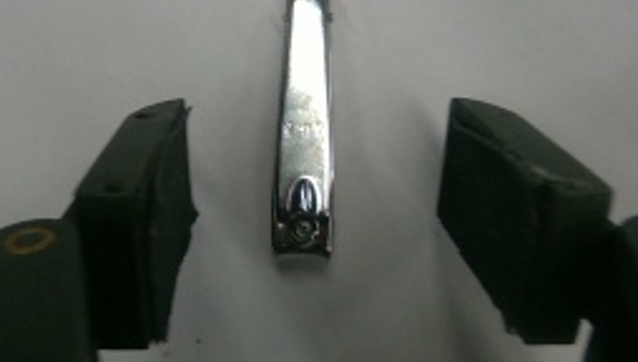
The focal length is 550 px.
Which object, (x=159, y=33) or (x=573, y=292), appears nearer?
(x=573, y=292)

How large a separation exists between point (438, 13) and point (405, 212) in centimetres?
4.2

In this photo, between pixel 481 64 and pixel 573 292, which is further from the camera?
pixel 481 64

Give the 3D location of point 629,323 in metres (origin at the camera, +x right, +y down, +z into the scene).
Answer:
(0.037, 0.017, 0.068)

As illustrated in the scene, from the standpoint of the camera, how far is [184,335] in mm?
114

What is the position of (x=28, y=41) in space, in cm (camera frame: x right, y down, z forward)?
(-6.6, -3.2, 11.8)

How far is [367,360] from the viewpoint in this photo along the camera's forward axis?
0.367ft

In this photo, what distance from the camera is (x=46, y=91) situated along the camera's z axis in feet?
0.386

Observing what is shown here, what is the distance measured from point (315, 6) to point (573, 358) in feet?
0.286

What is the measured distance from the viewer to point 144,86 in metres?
0.117

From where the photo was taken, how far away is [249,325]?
11.3cm

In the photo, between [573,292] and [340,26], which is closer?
[573,292]

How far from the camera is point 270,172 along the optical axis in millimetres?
115

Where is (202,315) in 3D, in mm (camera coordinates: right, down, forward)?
(-25, 28, 114)

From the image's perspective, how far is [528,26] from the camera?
0.377ft

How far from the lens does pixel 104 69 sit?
11.7 cm

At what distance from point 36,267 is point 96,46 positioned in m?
0.070

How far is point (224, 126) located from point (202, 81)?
1.1cm

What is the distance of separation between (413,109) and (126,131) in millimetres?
59

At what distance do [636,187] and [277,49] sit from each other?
0.077 metres

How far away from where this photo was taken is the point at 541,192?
0.072 metres
